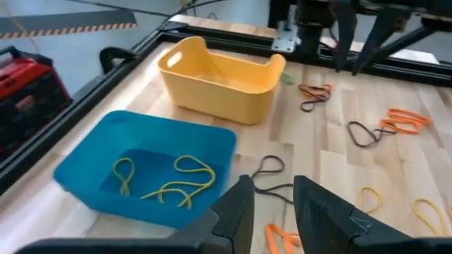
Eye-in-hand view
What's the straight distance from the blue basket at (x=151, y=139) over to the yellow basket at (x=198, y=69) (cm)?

21.5

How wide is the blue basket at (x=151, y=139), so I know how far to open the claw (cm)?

13.4

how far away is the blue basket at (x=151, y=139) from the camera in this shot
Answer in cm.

37.1

